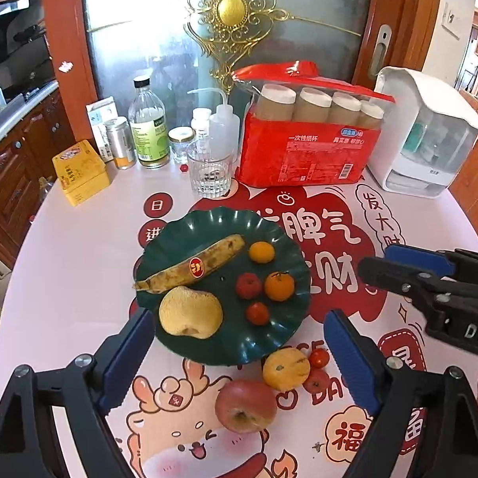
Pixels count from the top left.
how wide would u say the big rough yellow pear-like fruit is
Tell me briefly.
The big rough yellow pear-like fruit measures 7cm across.
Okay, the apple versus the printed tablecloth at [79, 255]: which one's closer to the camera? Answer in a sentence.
Between the apple and the printed tablecloth, the one closer to the camera is the apple.
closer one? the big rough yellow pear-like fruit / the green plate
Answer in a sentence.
Checking the big rough yellow pear-like fruit against the green plate, the one with less depth is the big rough yellow pear-like fruit.
